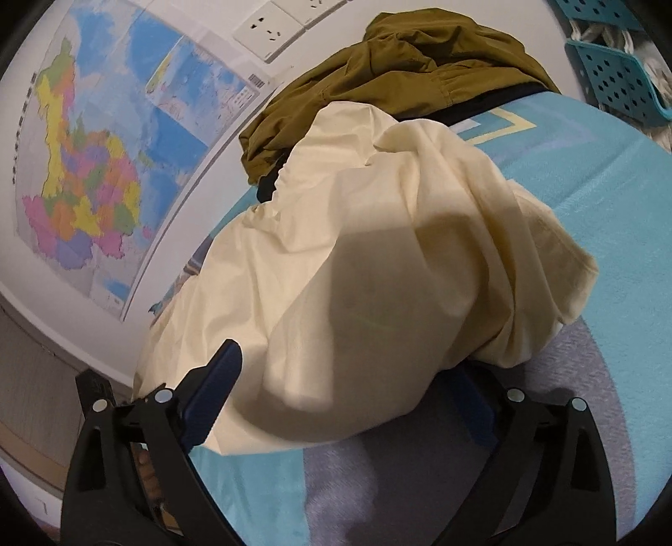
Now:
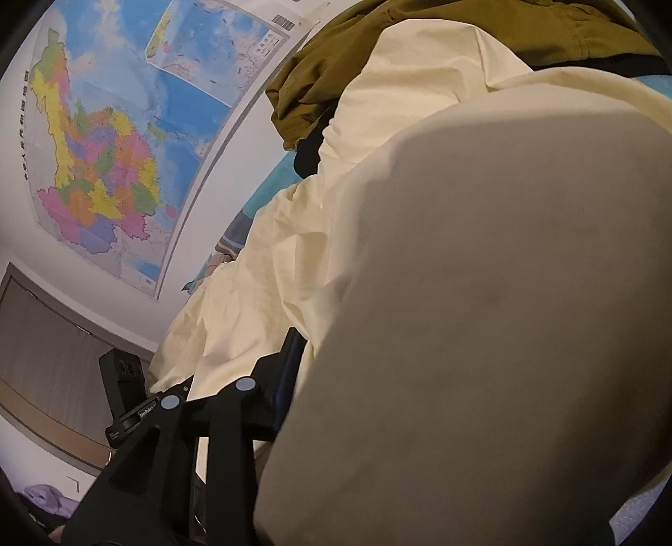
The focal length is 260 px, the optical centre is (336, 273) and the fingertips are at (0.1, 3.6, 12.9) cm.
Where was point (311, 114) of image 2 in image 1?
[271, 158]
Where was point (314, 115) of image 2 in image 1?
[273, 158]
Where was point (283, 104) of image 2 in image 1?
[252, 149]
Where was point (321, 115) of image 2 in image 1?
[278, 158]
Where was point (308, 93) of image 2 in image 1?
[270, 143]
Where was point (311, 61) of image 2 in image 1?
[274, 118]
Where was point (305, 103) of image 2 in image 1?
[267, 149]
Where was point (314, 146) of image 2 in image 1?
[271, 181]
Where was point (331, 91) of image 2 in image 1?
[287, 142]
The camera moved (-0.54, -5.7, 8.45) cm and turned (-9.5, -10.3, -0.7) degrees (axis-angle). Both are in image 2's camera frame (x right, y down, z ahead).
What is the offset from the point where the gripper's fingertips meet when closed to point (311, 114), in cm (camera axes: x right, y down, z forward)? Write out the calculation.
In image 1: (271, 158)
Lens distortion: too large to triangulate
Estimated depth ≈ 21.2 cm
Right of the camera ≈ -2.4 cm
Down from the camera ≈ -15.0 cm
From the fingertips = (right, down, depth) - fingertips = (-2.4, -15.0, 21.2) - (0.1, 3.6, 12.9) = (-2.5, -18.6, 8.3) cm
Between the fingers? no
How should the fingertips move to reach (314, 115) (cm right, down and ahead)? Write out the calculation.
In image 1: (273, 158)
Lens distortion: too large to triangulate
Estimated depth ≈ 21.2 cm
Right of the camera ≈ -2.1 cm
Down from the camera ≈ -14.9 cm
From the fingertips = (right, down, depth) - fingertips = (-2.1, -14.9, 21.2) - (0.1, 3.6, 12.9) = (-2.2, -18.5, 8.3) cm
Between the fingers? no
